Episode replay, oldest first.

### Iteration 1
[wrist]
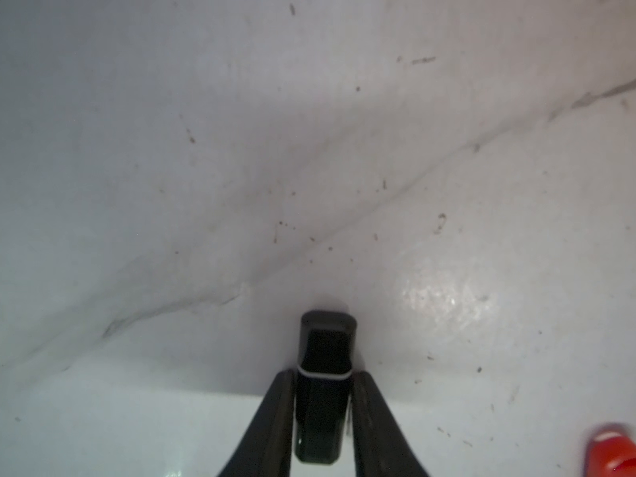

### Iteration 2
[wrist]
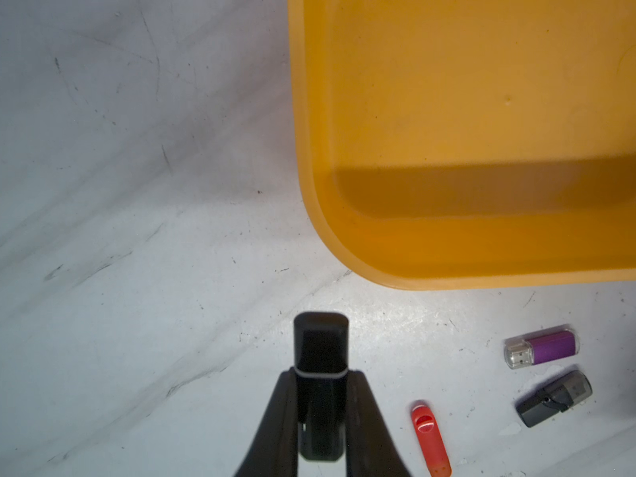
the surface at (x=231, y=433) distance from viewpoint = 20.9 centimeters
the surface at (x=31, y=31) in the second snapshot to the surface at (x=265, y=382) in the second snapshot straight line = 24.3 centimeters
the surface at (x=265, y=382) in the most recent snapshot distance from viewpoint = 20.0 centimeters
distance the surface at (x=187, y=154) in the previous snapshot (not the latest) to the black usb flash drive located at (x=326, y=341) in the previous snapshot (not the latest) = 6.5 centimeters
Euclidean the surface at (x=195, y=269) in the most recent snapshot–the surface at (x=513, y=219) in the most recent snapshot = 20.8 centimeters
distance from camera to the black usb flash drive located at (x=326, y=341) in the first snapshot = 8.3 centimeters
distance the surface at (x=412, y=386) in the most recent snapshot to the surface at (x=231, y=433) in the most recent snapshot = 14.2 centimeters
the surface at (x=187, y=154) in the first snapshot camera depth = 7.4 centimeters
